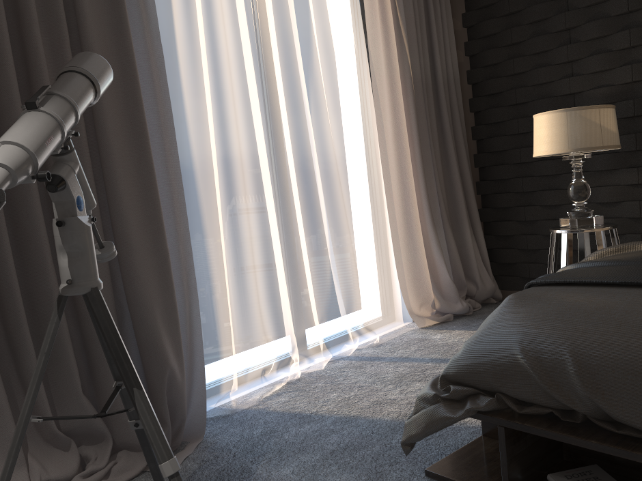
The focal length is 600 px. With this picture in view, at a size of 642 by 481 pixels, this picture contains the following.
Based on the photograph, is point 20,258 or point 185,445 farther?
point 185,445

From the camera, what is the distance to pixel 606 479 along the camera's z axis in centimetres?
155

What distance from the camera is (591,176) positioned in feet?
11.8

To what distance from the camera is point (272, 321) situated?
3.04 metres

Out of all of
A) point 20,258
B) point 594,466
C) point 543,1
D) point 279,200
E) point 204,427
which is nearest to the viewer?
point 594,466

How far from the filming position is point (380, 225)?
145 inches

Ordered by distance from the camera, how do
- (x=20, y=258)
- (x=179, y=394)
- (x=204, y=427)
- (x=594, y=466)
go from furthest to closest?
1. (x=204, y=427)
2. (x=179, y=394)
3. (x=20, y=258)
4. (x=594, y=466)

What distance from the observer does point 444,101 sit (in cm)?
407

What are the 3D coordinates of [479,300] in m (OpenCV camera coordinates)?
(1.11, 0.42, 4.12)

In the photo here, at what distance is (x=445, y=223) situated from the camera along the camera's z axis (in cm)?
399

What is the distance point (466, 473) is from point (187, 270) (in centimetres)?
138

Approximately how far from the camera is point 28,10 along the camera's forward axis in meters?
2.14

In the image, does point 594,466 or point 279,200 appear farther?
point 279,200

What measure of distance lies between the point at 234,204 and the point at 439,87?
6.32ft

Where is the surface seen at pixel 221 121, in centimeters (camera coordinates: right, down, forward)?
(-45, -55, 284)

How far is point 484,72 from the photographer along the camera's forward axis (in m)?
4.12

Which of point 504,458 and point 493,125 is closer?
point 504,458

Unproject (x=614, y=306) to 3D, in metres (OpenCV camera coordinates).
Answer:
(0.77, 0.18, 1.50)

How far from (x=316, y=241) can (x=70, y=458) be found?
61.7 inches

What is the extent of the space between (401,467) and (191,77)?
6.02ft

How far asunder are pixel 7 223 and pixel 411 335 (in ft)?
7.53

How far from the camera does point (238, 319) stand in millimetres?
2931

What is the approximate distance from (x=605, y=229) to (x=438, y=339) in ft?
3.74
